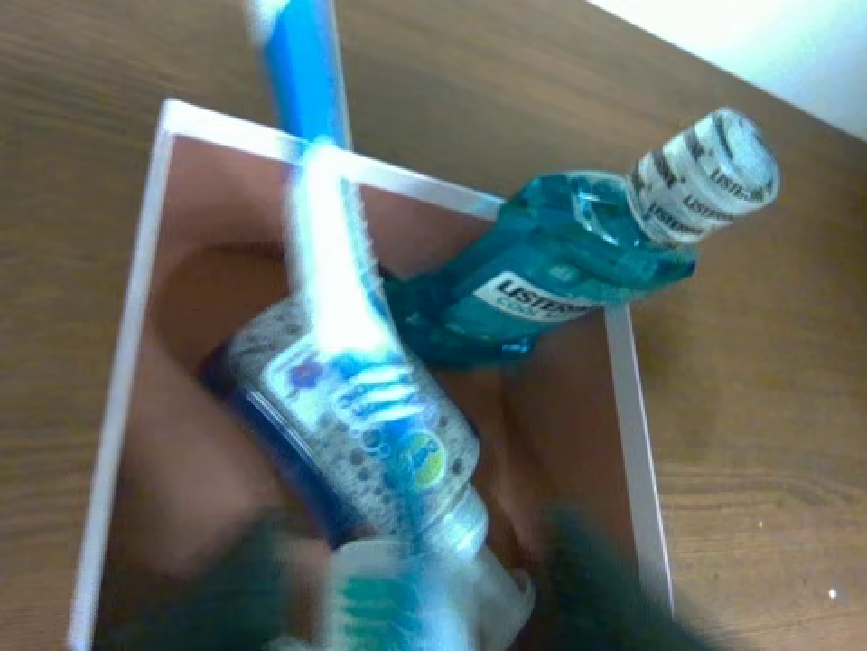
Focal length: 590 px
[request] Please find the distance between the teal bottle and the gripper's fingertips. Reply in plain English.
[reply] Something like 13.0 centimeters.
